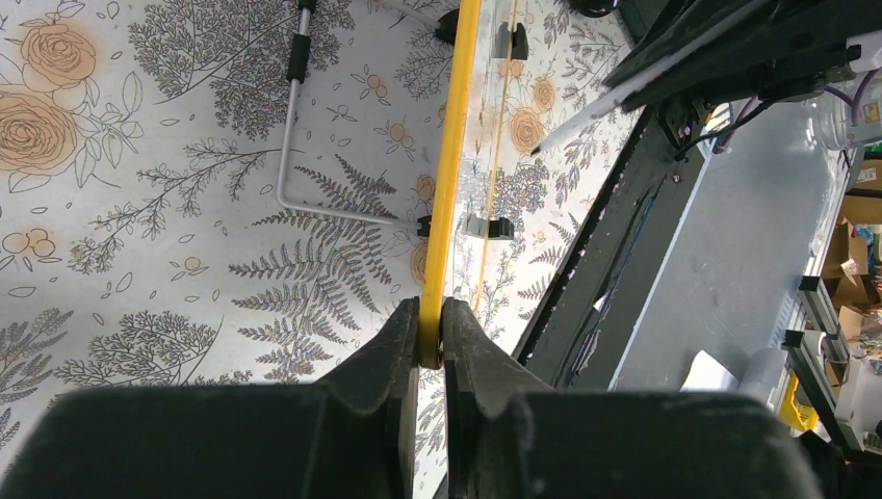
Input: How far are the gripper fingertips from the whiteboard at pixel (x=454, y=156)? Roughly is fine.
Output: roughly 5 centimeters
